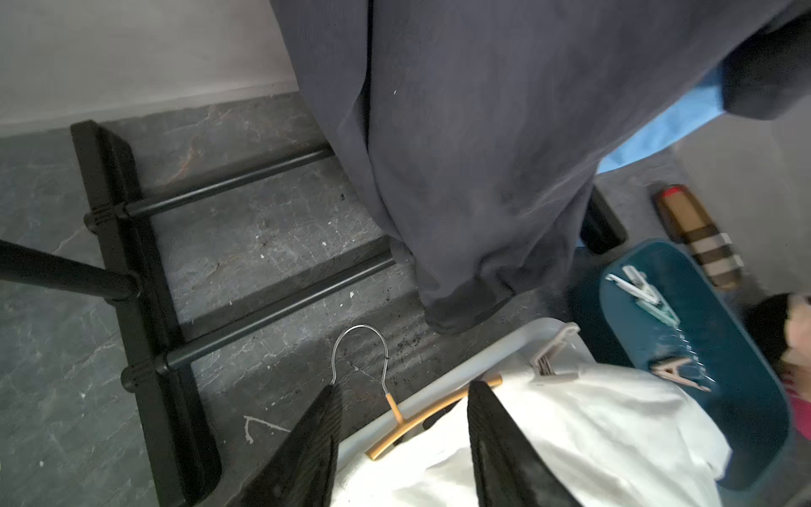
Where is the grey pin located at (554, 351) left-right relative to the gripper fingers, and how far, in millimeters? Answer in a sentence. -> For the fingers to line up with the grey pin located at (554, 351), the hand should shift 120 mm to the right.
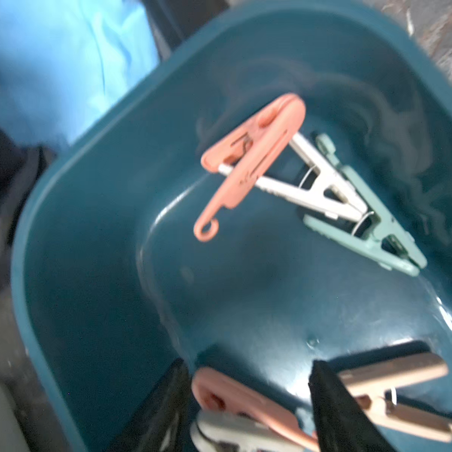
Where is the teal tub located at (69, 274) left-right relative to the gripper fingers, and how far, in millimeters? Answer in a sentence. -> For the fingers to line up with the teal tub located at (69, 274), the hand should shift 80 mm to the left.
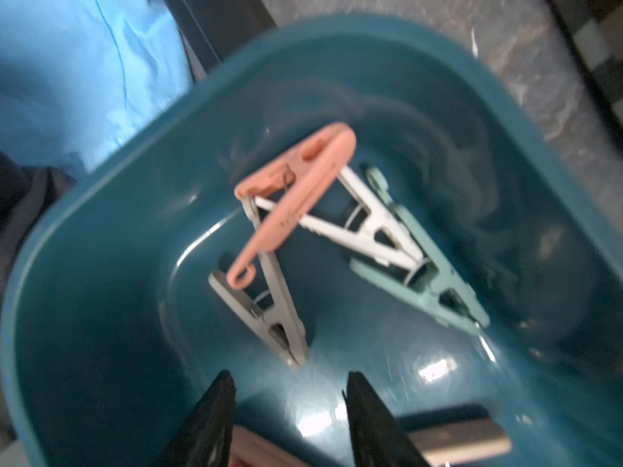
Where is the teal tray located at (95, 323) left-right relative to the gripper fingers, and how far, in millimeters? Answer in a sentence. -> For the fingers to line up with the teal tray located at (95, 323), the hand should shift 79 mm to the left.
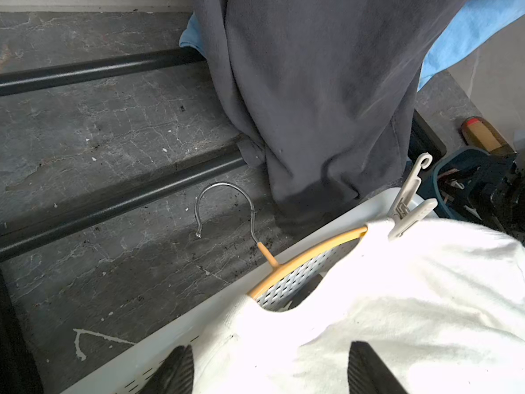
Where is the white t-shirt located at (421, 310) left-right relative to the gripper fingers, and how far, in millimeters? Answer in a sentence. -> For the fingers to line up with the white t-shirt located at (421, 310), the hand should shift 122 mm to the right.
